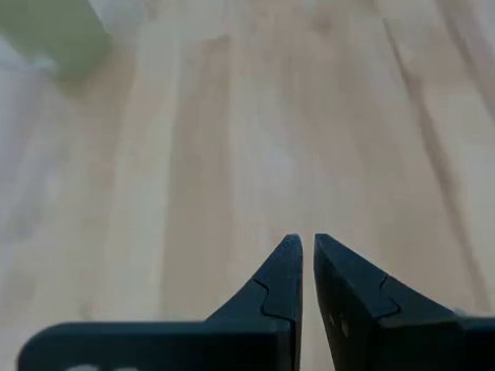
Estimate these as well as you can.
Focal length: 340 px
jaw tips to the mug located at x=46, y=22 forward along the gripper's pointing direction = 21.5 centimetres.
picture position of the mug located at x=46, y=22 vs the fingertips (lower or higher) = Higher.
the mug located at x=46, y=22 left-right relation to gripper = Left.
